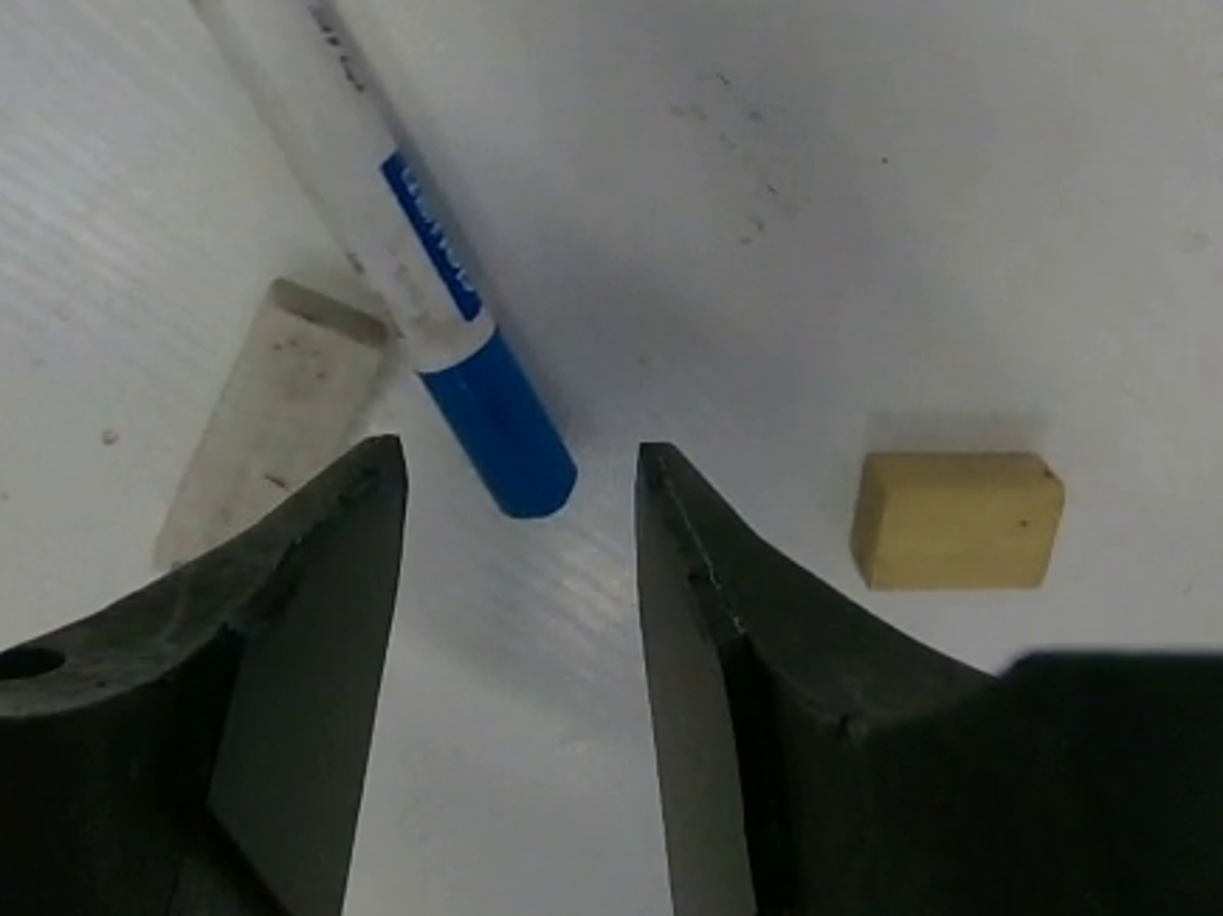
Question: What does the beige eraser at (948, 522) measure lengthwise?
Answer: approximately 3.5 centimetres

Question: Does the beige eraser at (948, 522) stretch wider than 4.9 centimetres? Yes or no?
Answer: no

